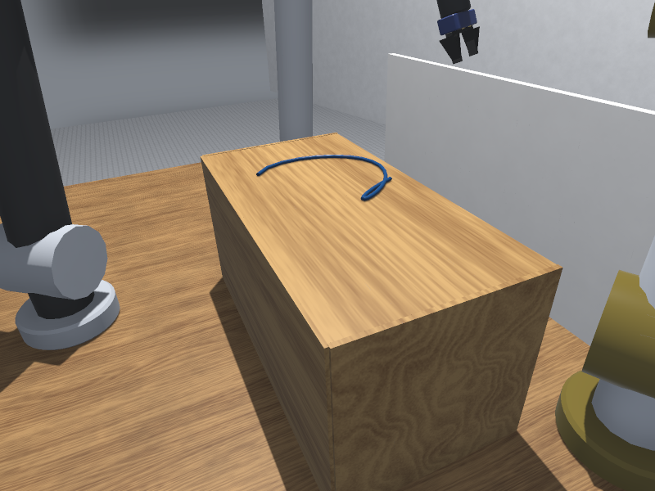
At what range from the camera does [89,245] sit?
0.616m

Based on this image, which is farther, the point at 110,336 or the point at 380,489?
the point at 110,336

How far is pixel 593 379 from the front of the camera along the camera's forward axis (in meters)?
0.500

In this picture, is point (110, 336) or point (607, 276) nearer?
point (110, 336)

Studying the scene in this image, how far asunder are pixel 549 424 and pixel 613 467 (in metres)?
0.077

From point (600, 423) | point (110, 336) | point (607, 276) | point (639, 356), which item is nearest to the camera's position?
point (639, 356)

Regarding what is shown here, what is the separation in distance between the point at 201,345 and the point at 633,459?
503 mm

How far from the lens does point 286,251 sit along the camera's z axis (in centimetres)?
41.6

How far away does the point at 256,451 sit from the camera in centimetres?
47.6

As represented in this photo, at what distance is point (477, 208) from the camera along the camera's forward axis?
1.144 m

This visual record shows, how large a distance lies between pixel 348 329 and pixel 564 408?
0.299 metres

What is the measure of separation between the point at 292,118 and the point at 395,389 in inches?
23.93

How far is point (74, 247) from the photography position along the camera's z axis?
0.589 m

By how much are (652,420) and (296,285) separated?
34.7 cm

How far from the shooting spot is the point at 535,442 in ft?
1.558

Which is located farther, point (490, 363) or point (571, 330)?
point (571, 330)

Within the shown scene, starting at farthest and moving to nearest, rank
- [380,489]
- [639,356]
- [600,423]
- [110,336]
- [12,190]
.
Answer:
[110,336]
[12,190]
[600,423]
[380,489]
[639,356]

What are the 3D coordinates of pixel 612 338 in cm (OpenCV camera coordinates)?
(24.7, 8.1, 39.1)

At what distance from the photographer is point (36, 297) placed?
1.978 ft

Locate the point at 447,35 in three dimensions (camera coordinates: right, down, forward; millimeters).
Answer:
(194, -340, 729)

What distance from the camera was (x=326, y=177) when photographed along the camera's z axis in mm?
565

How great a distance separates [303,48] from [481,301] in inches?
23.60

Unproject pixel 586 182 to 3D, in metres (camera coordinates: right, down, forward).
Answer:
(0.488, -0.118, 0.848)
